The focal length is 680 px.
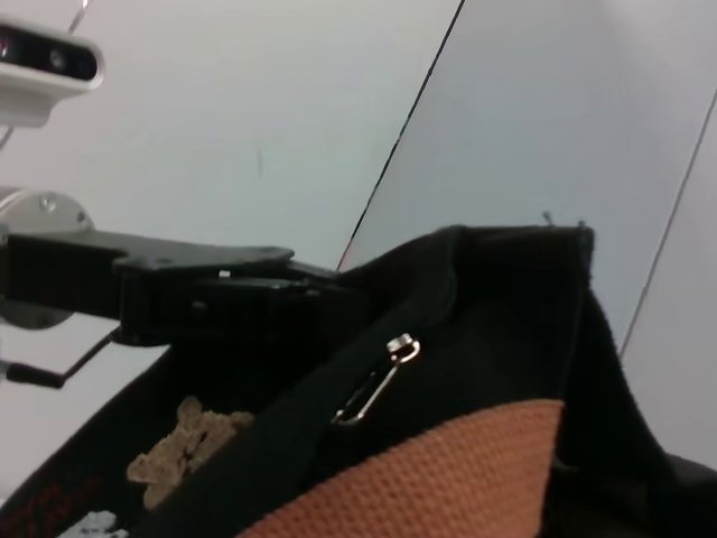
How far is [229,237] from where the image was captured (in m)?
0.75

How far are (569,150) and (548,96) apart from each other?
68mm

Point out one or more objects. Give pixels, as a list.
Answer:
- zipper (376,388)

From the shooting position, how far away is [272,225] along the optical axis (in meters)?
0.77

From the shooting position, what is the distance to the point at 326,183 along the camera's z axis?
0.79m

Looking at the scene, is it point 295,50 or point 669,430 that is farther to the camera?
point 295,50

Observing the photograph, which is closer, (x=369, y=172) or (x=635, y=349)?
(x=635, y=349)

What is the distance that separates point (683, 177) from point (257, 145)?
42.8 cm

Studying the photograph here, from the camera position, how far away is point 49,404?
691 millimetres

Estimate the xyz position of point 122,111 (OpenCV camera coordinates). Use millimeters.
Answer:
(-244, -159, 685)

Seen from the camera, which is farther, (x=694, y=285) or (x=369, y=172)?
(x=369, y=172)

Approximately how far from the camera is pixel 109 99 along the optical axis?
0.68 metres

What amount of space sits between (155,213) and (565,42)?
18.10 inches

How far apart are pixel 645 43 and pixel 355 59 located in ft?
0.99

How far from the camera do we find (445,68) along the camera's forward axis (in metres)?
0.77

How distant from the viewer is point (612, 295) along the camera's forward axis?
59.4 centimetres

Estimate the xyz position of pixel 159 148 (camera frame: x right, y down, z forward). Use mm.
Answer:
(-213, -126, 706)

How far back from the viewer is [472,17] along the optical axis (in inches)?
30.27
